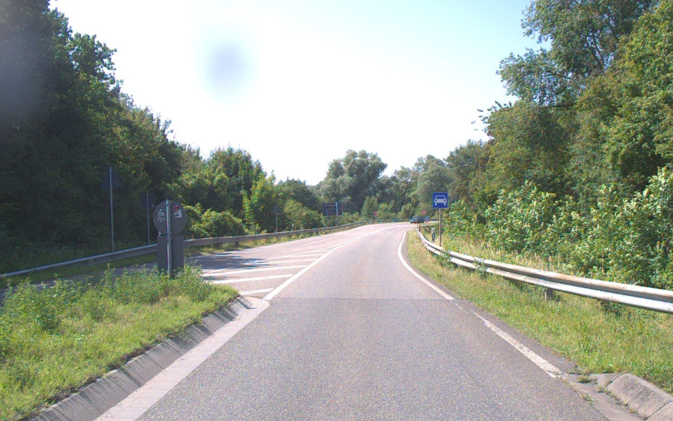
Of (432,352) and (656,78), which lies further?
(656,78)

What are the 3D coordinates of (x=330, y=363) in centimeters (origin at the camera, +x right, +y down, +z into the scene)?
(-7, 154, 730)

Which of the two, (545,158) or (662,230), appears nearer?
(662,230)

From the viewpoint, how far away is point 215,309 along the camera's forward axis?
10219 mm

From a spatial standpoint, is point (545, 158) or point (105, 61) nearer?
point (105, 61)

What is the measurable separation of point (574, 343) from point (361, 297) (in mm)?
6063

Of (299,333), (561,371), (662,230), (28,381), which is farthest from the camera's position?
(662,230)

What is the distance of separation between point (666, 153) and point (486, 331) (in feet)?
42.9

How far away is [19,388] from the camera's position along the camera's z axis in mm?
5300

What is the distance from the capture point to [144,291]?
1008 centimetres

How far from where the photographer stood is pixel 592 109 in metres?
27.1

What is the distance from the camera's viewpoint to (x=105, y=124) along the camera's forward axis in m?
31.3

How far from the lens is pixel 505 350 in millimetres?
8152

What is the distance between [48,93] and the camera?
92.1 feet

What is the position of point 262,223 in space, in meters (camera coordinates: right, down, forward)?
(-7.22, 1.19, 67.78)

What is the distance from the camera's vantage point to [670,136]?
1810 cm

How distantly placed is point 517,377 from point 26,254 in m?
21.6

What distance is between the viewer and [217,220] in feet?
173

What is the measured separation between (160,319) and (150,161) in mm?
31324

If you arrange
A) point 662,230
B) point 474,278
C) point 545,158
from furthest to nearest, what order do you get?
1. point 545,158
2. point 474,278
3. point 662,230

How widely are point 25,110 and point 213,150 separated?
113 ft

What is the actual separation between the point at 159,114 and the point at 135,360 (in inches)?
1453

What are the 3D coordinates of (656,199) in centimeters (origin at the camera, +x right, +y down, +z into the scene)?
(732, -24, 1576)
